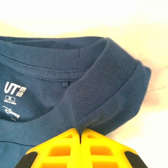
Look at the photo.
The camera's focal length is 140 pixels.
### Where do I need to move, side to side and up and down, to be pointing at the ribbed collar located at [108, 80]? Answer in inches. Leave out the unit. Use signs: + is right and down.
(0.8, -1.3)

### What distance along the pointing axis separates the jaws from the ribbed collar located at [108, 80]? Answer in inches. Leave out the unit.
0.8

